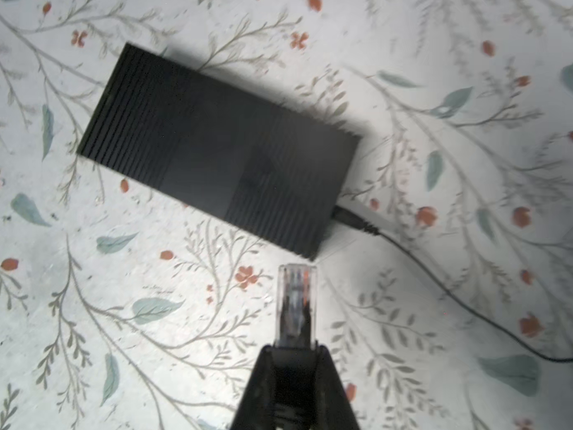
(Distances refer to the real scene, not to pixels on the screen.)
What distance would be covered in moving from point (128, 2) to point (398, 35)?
181mm

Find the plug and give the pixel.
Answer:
(296, 300)

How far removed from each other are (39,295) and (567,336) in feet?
1.007

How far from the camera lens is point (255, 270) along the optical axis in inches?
6.64

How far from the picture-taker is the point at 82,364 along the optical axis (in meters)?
0.174

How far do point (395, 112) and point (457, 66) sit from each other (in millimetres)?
46

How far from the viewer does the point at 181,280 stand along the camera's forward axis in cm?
17.2

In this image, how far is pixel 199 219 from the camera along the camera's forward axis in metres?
0.174

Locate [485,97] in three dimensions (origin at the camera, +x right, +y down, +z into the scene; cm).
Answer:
(12.0, -6.6, 16.1)

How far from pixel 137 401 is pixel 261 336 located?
0.260ft

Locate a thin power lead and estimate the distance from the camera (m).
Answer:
[356, 219], 0.156 m

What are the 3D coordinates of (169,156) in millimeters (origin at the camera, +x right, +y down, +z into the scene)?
(-63, -30, 153)

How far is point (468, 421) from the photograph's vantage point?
15.3 cm

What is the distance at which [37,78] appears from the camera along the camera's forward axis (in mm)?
189

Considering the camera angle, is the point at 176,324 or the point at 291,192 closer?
the point at 291,192

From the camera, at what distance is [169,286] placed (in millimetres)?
173

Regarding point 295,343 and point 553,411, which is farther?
point 553,411

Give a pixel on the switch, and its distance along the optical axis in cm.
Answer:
(213,148), 15.1 cm

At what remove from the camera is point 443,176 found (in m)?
0.161
